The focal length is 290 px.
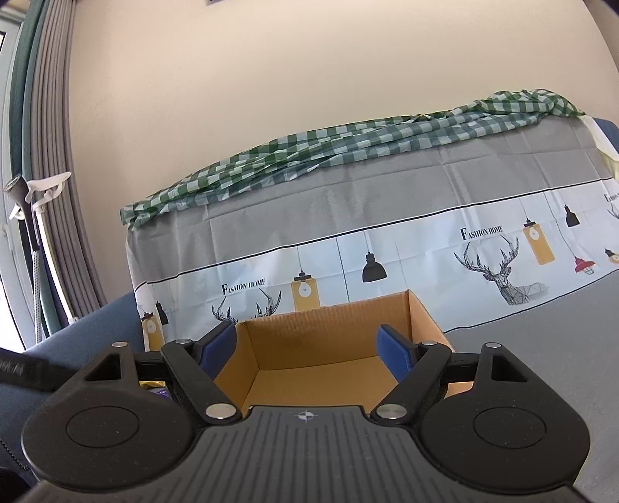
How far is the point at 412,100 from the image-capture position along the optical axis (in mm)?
792

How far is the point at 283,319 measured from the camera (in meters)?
0.45

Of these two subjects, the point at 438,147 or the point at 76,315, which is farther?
the point at 76,315

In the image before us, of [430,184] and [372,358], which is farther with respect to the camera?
[430,184]

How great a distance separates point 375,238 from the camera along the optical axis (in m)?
0.67

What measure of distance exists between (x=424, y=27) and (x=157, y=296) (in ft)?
4.17

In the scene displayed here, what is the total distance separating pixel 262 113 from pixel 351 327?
2.430 feet

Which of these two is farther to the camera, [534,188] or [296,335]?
[534,188]

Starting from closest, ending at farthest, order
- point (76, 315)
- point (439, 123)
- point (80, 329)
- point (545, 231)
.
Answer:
point (80, 329)
point (545, 231)
point (439, 123)
point (76, 315)

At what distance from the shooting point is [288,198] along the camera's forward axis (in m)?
0.71

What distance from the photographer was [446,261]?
0.62m

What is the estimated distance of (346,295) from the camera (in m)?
0.67

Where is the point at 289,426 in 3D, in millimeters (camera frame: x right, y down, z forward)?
(-4, 35, 53)

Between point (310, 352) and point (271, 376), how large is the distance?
0.265ft

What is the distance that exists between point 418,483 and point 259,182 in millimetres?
732

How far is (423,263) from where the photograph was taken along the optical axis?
63.4 centimetres

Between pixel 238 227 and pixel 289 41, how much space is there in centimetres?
68.5

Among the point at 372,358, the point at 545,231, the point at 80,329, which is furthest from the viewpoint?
the point at 545,231

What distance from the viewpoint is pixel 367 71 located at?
79.1cm

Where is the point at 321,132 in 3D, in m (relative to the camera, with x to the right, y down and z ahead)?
(0.046, -0.390, 0.831)

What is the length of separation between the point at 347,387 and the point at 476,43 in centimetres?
119.6

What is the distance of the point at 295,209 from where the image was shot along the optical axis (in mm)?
711

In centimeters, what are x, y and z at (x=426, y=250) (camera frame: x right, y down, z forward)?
(28.0, -2.1, 63.9)
